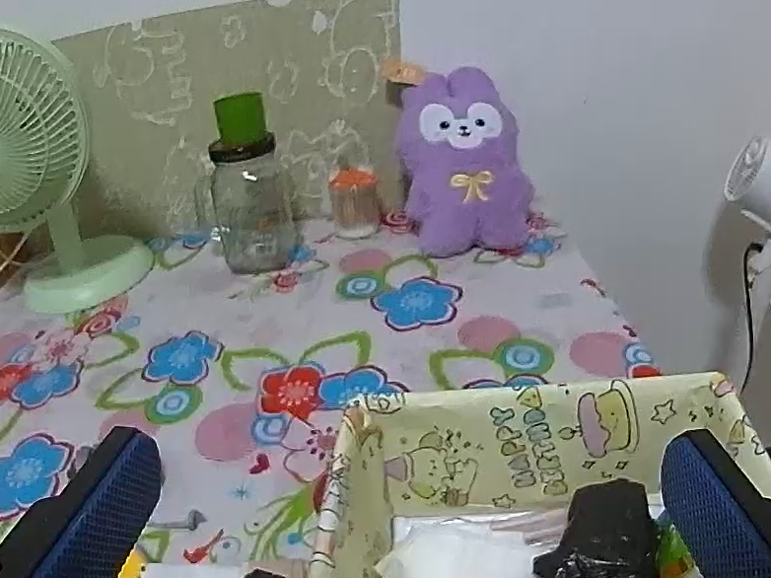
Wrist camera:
Q: To end up at the purple plush, does the black bag at (597, 572) have to move farther from the camera or closer to it?
A: farther
Q: From what you can see, is the purple plush narrow enough to fit between fingers opened to 10 in? Write 1 for yes and 0 for no.
A: 1
Q: The green fan stays put; if you carried the black bag at (597, 572) there, would you move it right or left across the image?
A: left
Q: which direction in depth does the black bag at (597, 572) travel to get to the green fan: farther from the camera or closer to it?
A: farther
